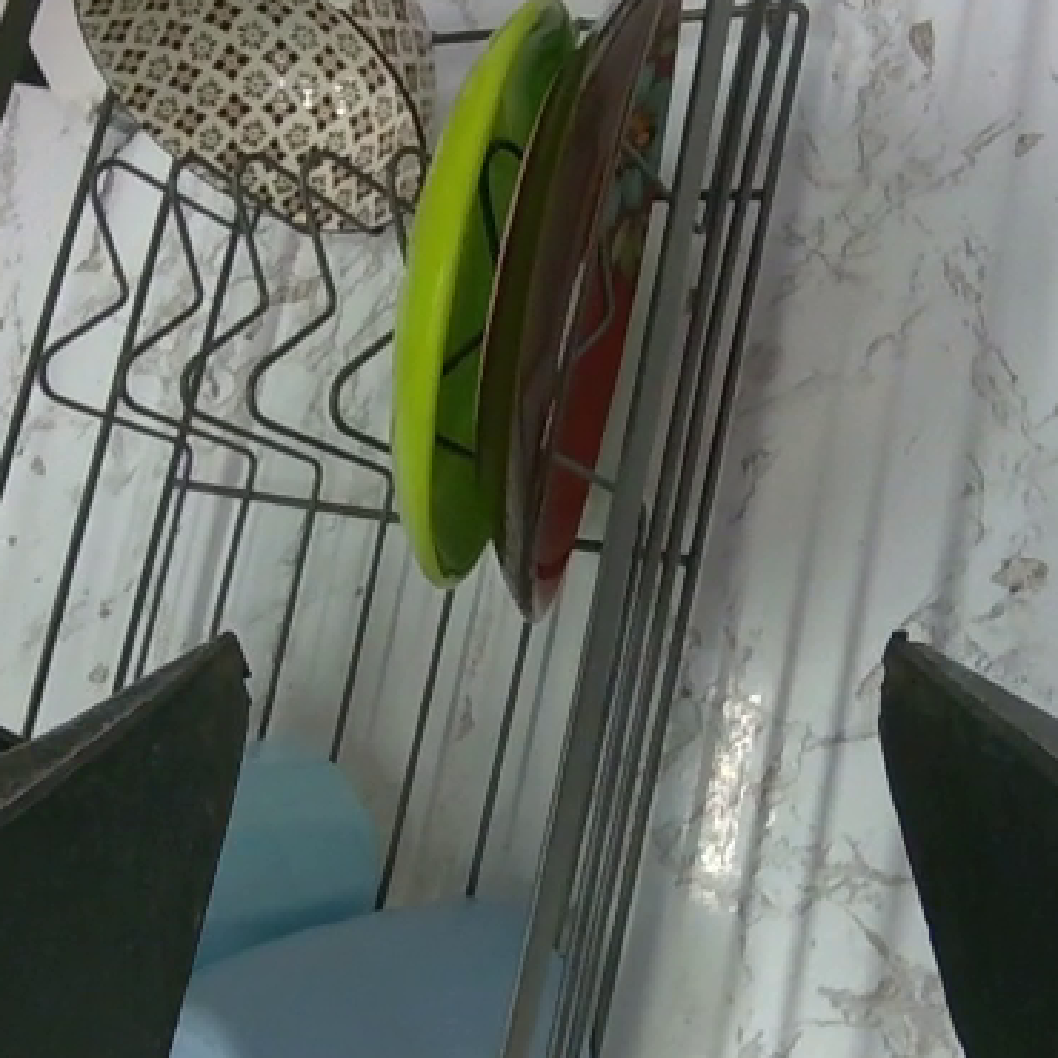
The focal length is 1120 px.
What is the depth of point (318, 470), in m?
0.403
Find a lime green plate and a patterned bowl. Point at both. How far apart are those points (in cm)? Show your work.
Lime green plate: pixel (444, 310), depth ≈ 22.0 cm
Patterned bowl: pixel (253, 24), depth ≈ 38.0 cm
Gap across the image ≈ 15.3 cm
Depth gap = 38.0 - 22.0 = 16.0 cm
Straight-line distance = √(gap across the image² + depth gap²) = √(15.3² + 16.0²) = 22.1 cm
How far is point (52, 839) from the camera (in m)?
0.095
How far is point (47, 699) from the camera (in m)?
0.447
